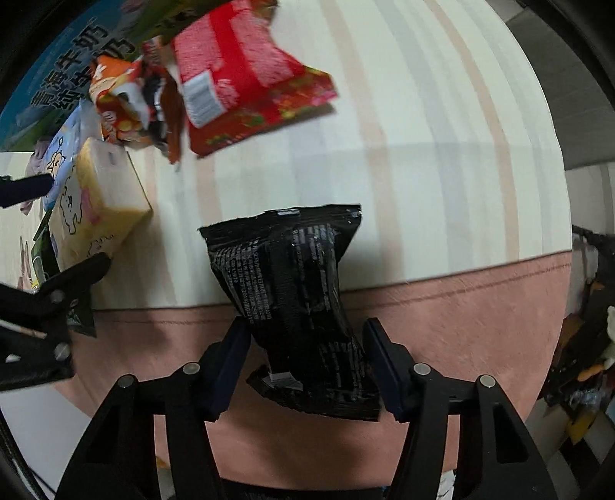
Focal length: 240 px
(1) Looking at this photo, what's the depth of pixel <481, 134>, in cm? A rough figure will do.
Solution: 8 cm
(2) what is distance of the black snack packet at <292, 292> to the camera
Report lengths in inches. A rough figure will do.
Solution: 3 in
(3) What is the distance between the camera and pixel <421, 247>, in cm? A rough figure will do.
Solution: 10 cm
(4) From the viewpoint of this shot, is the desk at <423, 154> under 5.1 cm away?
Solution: nope
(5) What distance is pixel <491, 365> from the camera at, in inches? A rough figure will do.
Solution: 4 in
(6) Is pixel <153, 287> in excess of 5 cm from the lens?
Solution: yep
